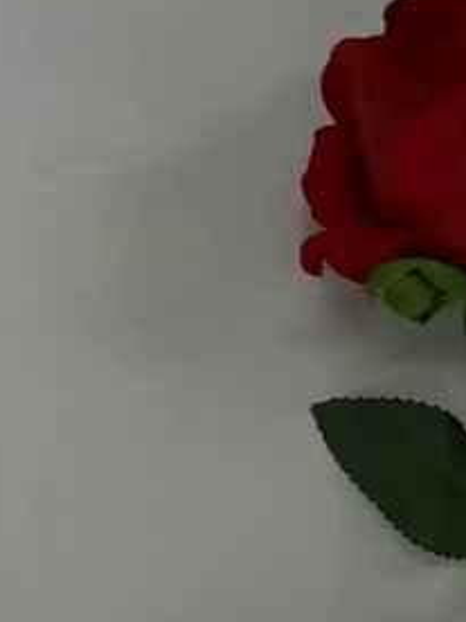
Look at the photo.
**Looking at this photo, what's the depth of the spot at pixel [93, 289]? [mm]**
It's 213 mm away.

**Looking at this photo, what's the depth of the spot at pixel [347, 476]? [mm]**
It's 222 mm away.

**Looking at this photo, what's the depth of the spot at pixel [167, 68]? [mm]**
It's 218 mm away.

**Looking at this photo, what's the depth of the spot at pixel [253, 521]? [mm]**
It's 217 mm away.

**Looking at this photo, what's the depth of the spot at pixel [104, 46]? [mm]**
It's 216 mm away.

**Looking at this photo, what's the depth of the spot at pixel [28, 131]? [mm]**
It's 212 mm away.

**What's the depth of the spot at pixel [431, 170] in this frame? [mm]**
It's 162 mm away.

